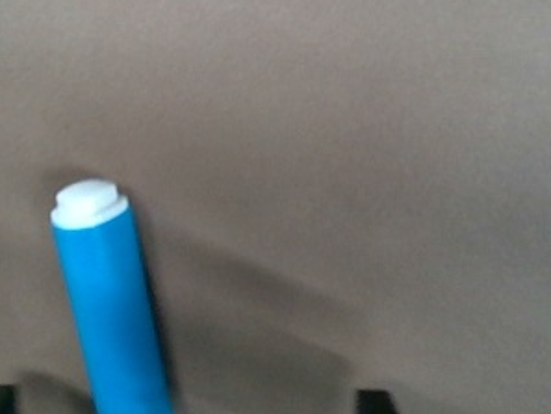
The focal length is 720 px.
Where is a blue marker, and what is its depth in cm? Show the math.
Position in the image: (93, 219)
Endpoints: (94, 400), (165, 385)
Size in pixels = sqrt((165 - 94)^2 + (400 - 385)^2) = 73 px
Physical size: about 1.5 cm
Distance = focal length * physical size / size in pixels = 720 * 1.5 / 73 = 14.8 cm
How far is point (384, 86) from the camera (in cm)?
14.0
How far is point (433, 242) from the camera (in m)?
0.148
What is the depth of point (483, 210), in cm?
14.6
